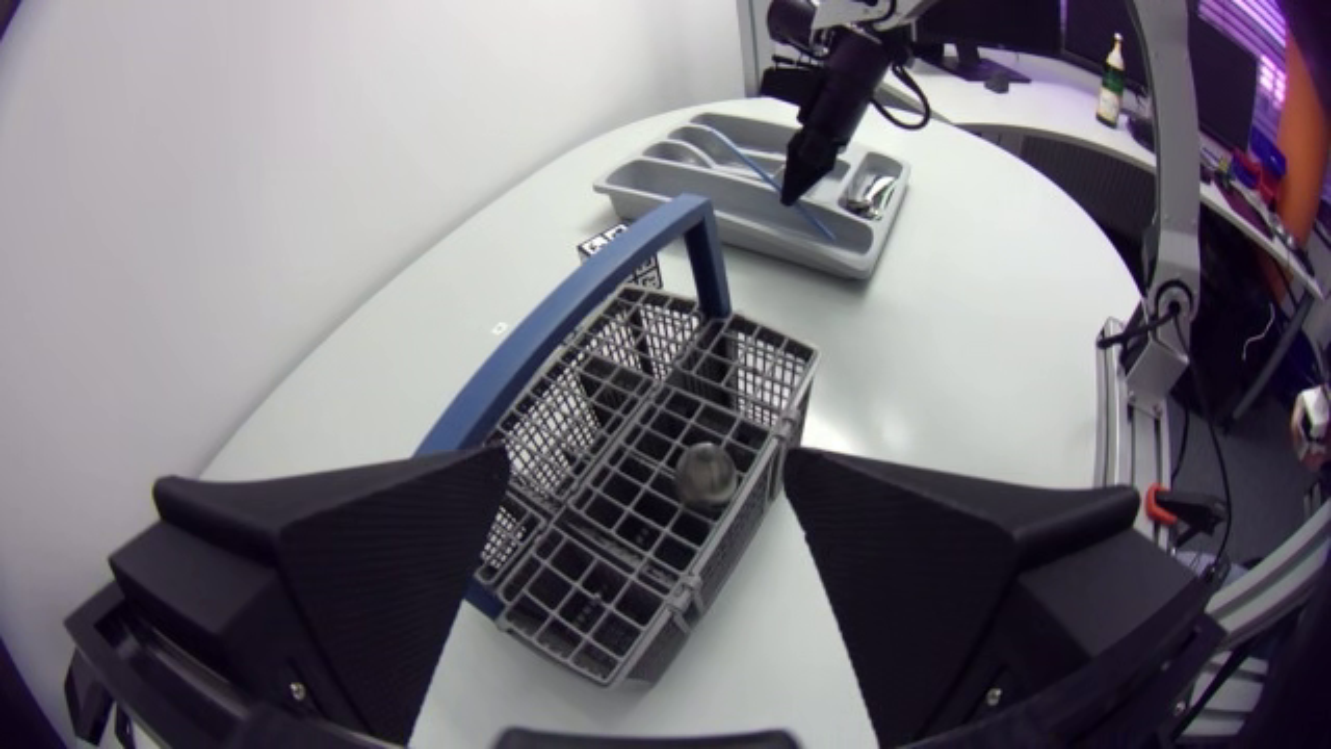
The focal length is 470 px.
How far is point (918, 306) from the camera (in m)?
0.426
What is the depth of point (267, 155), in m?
0.424
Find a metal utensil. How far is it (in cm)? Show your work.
Position in the image: (710, 477)
Opposite edges: (676, 467), (736, 487)
Size in the image = sqrt((736 - 676)^2 + (487 - 467)^2) = 63 px
Real size: about 2.9 cm
Depth = focal length * real size / size in the image = 470 * 2.9 / 63 = 21.6 cm
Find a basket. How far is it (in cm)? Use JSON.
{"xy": [622, 604], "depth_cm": 19.9}
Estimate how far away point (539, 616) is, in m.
0.190
